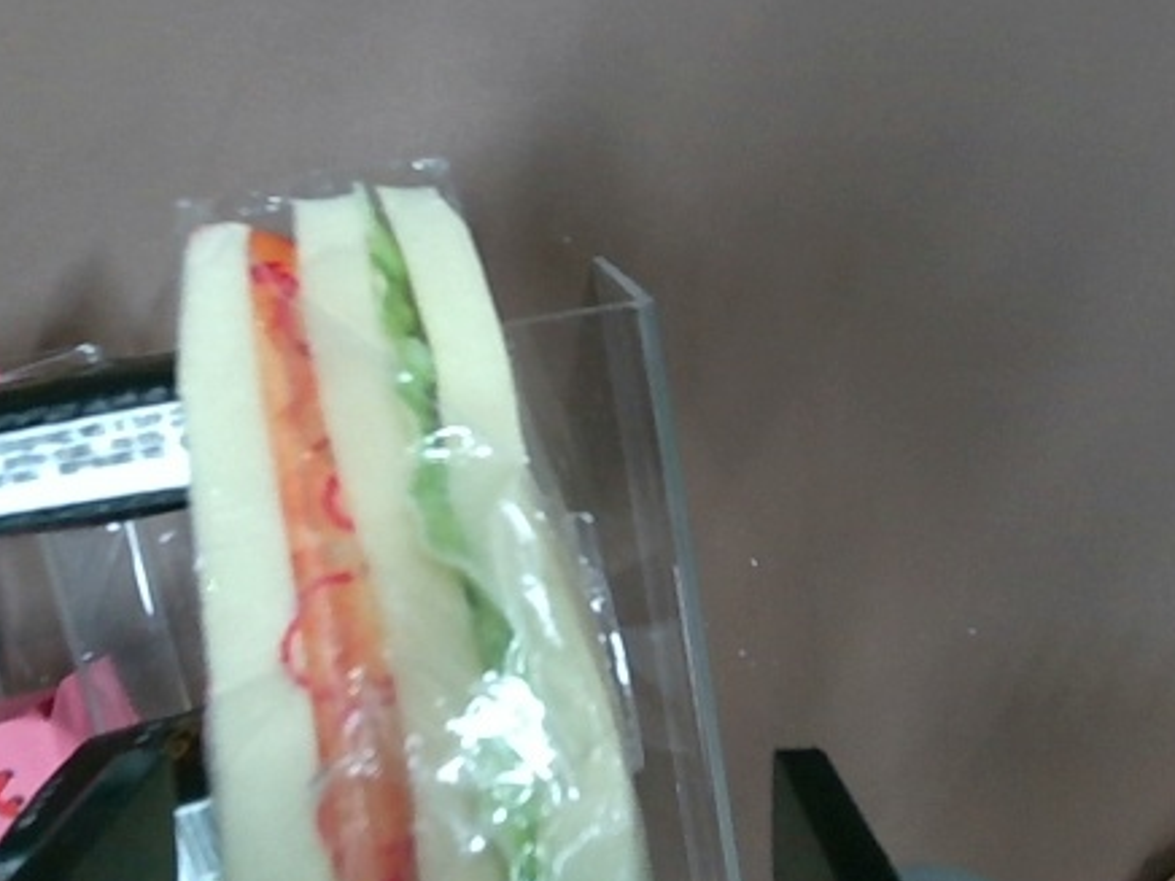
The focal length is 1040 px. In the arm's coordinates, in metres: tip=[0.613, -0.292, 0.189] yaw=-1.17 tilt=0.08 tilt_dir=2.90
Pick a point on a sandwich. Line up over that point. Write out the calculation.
Sandwich: at (389, 677)
Spot straight below the gripper: (482, 762)
Gap right in the picture ≈ -0.009 m
Gap up in the picture ≈ 0.022 m
Picture right, in the arm's axes = (cos(yaw), sin(yaw)) = (cos(-1.17), sin(-1.17)) = (0.390, -0.921)
Picture up, in the arm's axes = (-sin(yaw), cos(yaw)) = (0.921, 0.390)
Move = gap right × picture right + gap up × picture up = -0.009 × (0.390, -0.921) + 0.022 × (0.921, 0.390) = (0.017, 0.017) m
New position = tip + move = (0.613, -0.292) + (0.017, 0.017) = (0.630, -0.275) m
Length of the move = √(0.017² + 0.017²) = 0.024 m
Lined up before moving (within 0.02 m)? 0.024 ≥ 0.02, so no
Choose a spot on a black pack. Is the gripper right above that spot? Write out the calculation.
Black pack: at (28, 453)
Spot straight below the gripper: (482, 762)
Gap right in the picture ≈ -0.096 m
Gap up in the picture ≈ 0.035 m
Picture right, in the arm's axes = (cos(yaw), sin(yaw)) = (cos(-1.17), sin(-1.17)) = (0.390, -0.921)
Picture up, in the arm's axes = (-sin(yaw), cos(yaw)) = (0.921, 0.390)
Move = gap right × picture right + gap up × picture up = -0.096 × (0.390, -0.921) + 0.035 × (0.921, 0.390) = (-0.005, 0.102) m
New position = tip + move = (0.613, -0.292) + (-0.005, 0.102) = (0.608, -0.190) m
Length of the move = √((-0.005)² + 0.102²) = 0.102 m
Lined up (within 0.02 m)? 0.102 ≥ 0.02, so no
